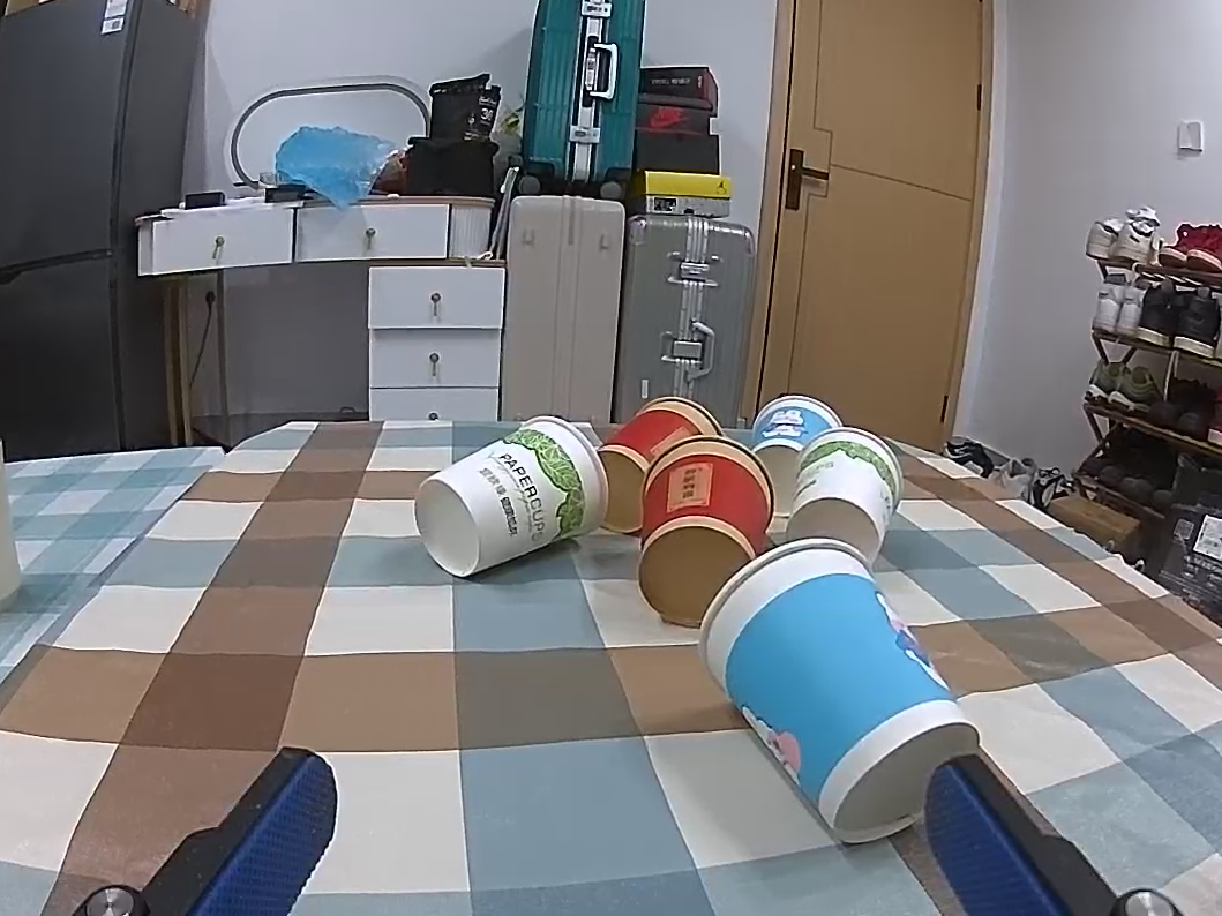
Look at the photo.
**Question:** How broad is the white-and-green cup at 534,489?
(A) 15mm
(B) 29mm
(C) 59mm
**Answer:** C

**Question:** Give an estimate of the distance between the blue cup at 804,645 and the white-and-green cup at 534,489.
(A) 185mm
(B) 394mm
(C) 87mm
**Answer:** A

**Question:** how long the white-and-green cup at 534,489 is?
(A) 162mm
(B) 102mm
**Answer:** B

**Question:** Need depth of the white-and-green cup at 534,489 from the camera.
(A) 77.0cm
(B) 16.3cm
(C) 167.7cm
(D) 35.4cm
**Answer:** D

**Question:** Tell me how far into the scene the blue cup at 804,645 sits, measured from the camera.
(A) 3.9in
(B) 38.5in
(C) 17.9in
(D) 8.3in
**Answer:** D

